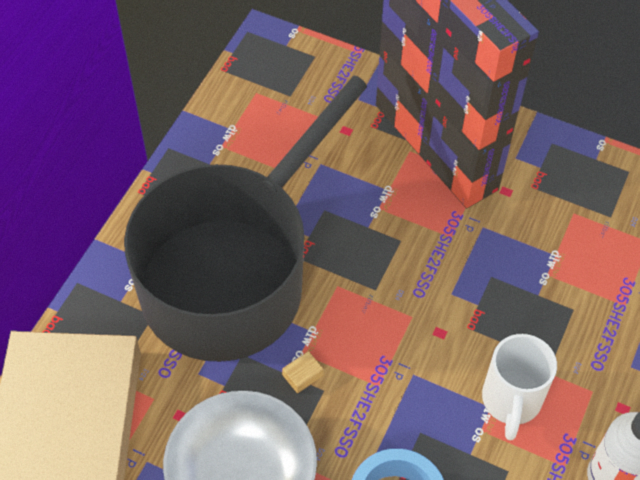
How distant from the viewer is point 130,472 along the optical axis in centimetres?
124.5

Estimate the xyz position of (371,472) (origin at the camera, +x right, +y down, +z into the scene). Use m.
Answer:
(0.054, 0.245, 1.205)

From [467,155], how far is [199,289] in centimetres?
35.6

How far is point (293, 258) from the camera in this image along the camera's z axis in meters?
1.381

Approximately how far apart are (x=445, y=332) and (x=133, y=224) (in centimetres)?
38.2

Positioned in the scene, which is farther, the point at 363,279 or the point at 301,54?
the point at 301,54

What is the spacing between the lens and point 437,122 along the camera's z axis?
1384 mm

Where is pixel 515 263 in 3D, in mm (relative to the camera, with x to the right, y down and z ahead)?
(238, 29, 1390)

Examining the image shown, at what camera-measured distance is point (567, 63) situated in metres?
2.379

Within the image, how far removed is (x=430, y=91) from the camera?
136.0 centimetres

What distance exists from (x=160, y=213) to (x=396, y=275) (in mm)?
291

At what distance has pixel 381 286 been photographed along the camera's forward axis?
1.371 m

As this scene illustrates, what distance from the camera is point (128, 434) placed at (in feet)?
4.123

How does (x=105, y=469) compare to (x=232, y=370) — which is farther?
(x=232, y=370)

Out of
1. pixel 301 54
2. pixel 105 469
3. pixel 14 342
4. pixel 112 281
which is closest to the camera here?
pixel 105 469

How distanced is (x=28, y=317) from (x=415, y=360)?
0.824 m

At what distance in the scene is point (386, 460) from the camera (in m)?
1.204

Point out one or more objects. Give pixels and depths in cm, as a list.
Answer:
- mug (520,371): 130.8 cm
- block (302,372): 129.0 cm
